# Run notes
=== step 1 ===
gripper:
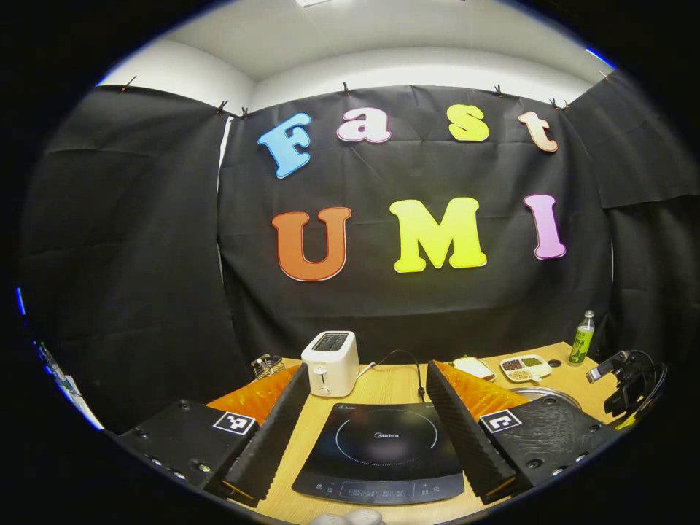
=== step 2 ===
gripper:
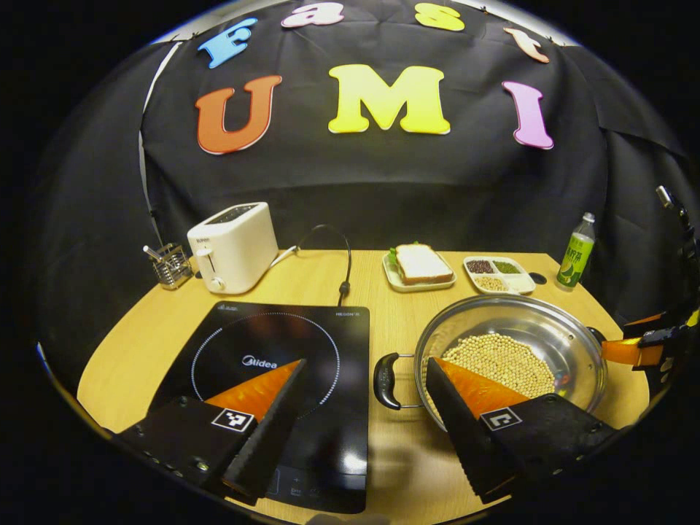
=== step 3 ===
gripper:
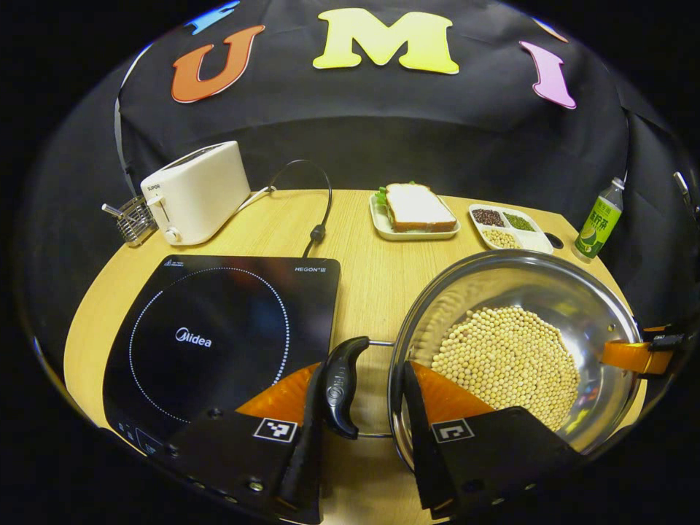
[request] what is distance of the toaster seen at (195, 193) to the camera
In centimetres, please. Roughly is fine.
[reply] 31 cm
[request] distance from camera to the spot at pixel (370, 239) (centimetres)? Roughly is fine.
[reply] 36 cm
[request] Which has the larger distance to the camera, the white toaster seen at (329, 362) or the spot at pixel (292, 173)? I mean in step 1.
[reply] the spot at pixel (292, 173)
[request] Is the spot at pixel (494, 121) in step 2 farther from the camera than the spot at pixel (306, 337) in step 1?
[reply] nope
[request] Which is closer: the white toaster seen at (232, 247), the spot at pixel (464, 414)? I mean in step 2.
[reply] the spot at pixel (464, 414)
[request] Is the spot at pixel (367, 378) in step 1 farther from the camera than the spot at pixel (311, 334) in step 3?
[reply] yep
